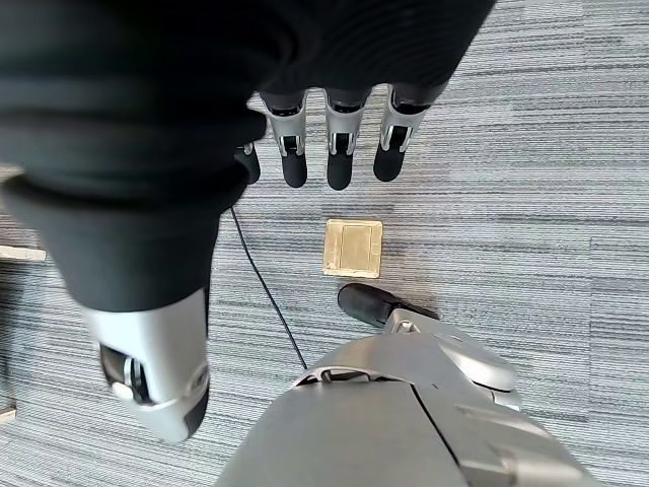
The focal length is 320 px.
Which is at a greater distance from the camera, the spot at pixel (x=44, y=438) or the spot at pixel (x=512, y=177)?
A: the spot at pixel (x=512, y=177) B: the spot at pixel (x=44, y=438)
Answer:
B
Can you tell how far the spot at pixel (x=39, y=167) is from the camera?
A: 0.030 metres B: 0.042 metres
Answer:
B
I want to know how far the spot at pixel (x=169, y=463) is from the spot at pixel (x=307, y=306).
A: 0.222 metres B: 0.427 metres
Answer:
B
